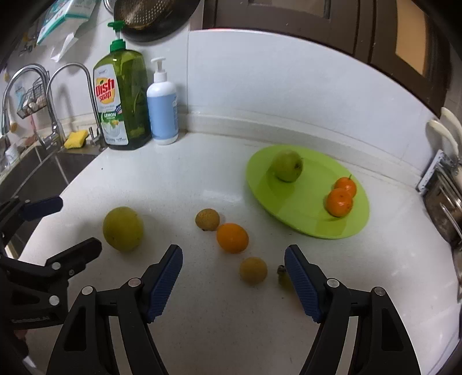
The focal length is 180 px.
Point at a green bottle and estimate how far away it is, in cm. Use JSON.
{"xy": [119, 74], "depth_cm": 21.4}
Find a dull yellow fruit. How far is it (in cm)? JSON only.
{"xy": [122, 226], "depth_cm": 15.7}
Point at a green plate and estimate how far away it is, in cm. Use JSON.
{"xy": [296, 203], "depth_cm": 25.2}
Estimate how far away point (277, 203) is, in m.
0.238
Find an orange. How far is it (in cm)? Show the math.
Position in the image: (231, 236)
Endpoints: (216, 238), (248, 238)
Size in the image = 248 - 216 = 32 px
Real size ≈ 3.3 cm
Distance from the camera = focal length * real size / size in the image = 180 * 3.3 / 32 = 18.6 cm
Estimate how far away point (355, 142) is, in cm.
34.5
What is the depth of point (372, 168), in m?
0.362
